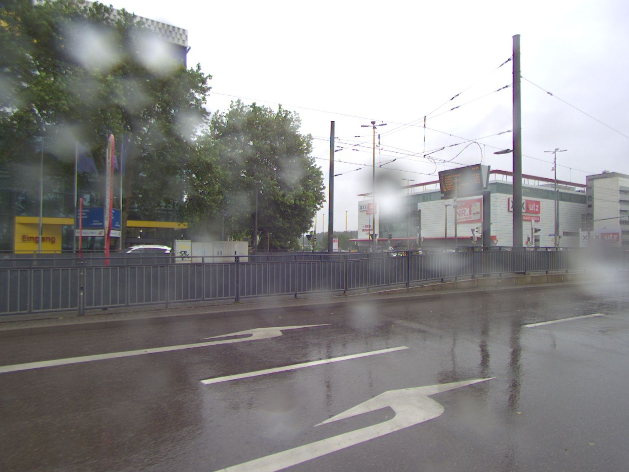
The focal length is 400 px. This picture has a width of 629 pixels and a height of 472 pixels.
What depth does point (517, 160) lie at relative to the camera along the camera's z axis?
14.6 meters

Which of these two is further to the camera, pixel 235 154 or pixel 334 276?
pixel 235 154

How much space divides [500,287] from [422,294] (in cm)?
336

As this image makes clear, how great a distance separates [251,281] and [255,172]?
31.7 meters

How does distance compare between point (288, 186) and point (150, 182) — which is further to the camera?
point (288, 186)

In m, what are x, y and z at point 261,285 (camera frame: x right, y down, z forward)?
(-1.16, 1.04, 8.55)

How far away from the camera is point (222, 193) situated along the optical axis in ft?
121

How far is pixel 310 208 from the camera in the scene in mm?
44261

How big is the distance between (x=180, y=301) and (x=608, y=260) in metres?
18.5

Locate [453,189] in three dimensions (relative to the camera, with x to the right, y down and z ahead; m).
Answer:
(4.24, -1.37, 12.22)

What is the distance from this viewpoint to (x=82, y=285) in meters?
6.63

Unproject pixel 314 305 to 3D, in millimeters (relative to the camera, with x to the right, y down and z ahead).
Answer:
(5, 1435, 8434)

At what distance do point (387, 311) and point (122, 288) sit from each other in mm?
6514

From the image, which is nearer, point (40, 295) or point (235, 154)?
point (40, 295)

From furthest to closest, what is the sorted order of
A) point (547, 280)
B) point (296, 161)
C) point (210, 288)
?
point (296, 161) → point (547, 280) → point (210, 288)

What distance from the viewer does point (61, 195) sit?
47966 millimetres

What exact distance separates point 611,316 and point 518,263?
5713mm

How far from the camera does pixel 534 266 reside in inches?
567

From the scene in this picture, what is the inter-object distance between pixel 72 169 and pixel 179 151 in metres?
8.67

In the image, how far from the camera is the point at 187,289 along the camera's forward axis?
7595mm

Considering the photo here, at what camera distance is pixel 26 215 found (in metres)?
45.8

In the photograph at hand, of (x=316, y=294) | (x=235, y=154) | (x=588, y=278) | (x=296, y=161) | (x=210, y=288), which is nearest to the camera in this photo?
(x=210, y=288)

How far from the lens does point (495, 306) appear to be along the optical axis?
42.8ft
